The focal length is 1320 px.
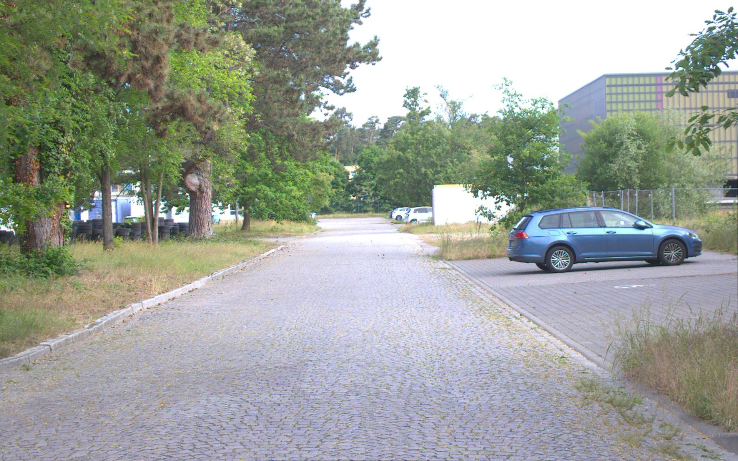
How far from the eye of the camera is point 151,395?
11.3 metres

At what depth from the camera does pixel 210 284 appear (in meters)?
28.8

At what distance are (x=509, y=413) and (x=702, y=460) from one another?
218 cm

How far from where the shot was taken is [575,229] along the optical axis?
99.9 feet

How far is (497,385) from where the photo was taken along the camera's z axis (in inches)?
457

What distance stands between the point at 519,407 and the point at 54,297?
38.4 ft

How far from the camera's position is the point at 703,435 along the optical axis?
9155mm

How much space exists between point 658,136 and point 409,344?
2575 inches

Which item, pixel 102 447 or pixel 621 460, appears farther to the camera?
pixel 102 447

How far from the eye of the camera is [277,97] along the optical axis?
4554 centimetres

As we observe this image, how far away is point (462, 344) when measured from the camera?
50.0 feet

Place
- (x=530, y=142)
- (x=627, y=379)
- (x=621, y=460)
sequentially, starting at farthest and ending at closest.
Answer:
(x=530, y=142)
(x=627, y=379)
(x=621, y=460)

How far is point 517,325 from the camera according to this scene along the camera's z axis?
18274 millimetres

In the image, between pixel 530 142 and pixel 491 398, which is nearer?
pixel 491 398

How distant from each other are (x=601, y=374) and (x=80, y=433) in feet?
17.9

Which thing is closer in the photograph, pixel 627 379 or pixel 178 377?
pixel 627 379

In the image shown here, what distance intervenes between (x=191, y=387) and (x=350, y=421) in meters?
2.67

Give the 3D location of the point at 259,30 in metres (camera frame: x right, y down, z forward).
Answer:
(-3.97, -7.20, 48.98)

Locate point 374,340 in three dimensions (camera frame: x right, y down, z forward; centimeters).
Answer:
(9, 134, 1546)

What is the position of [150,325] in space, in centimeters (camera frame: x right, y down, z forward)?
(-320, 147, 1947)

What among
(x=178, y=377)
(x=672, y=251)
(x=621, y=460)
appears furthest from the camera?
(x=672, y=251)

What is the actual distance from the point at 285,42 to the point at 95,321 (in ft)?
90.3

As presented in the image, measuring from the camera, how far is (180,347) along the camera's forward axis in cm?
1551
